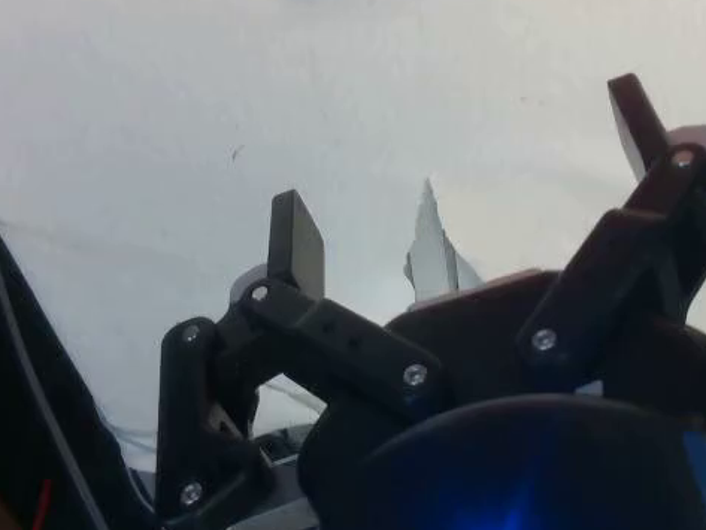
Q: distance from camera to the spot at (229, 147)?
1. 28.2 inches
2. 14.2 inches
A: 1.
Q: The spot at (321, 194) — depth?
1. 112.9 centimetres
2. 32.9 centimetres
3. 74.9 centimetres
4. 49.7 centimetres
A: 3.
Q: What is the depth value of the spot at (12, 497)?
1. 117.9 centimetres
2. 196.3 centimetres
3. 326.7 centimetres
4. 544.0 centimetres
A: 1.
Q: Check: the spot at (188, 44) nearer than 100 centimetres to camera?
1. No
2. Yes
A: 2.
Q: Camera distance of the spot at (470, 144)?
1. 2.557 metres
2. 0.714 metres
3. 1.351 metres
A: 2.
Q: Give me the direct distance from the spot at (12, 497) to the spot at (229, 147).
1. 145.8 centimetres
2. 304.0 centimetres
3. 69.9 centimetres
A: 3.
